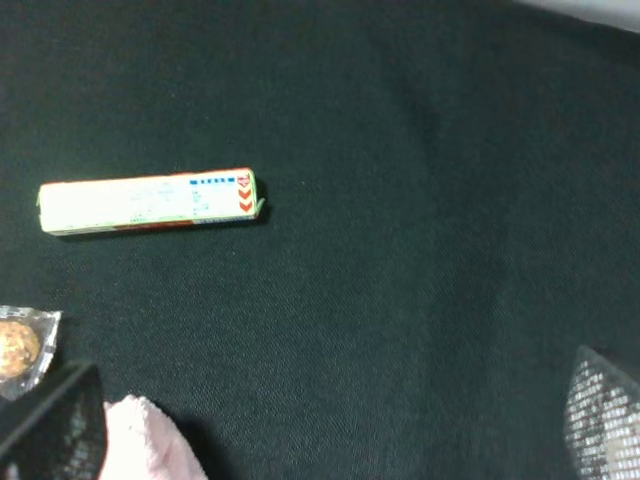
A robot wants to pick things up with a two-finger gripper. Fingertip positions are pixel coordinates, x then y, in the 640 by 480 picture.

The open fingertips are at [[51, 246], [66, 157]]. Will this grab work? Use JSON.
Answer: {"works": false, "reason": "off_balance"}

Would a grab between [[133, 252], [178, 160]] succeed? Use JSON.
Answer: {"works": true}

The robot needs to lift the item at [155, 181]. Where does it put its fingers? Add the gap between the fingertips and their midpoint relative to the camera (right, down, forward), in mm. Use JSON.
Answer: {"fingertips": [[150, 167], [154, 245]], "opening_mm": 51, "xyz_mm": [-106, -25, 385]}

